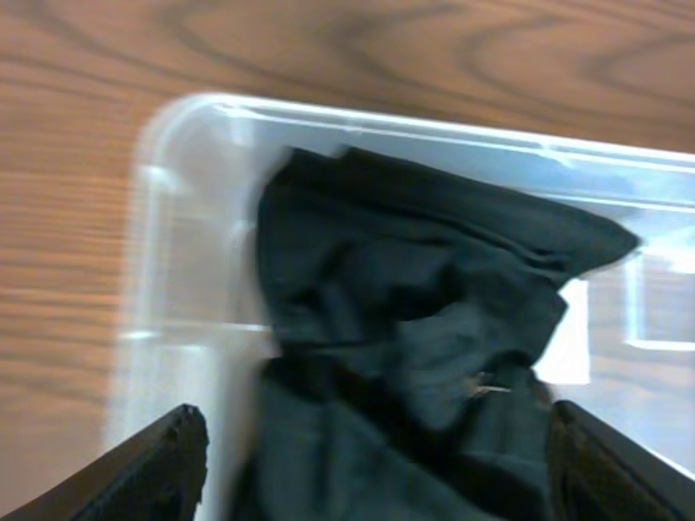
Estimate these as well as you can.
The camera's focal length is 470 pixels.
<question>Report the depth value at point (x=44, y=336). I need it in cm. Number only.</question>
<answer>28.0</answer>
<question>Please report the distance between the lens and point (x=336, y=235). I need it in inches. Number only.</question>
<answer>8.4</answer>
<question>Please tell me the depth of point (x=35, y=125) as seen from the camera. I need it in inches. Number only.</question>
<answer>11.6</answer>
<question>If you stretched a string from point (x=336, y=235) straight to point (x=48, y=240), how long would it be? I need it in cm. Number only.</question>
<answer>19.0</answer>
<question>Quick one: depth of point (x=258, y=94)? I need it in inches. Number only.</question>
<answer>12.4</answer>
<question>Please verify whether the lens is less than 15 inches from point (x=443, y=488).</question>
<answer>Yes</answer>
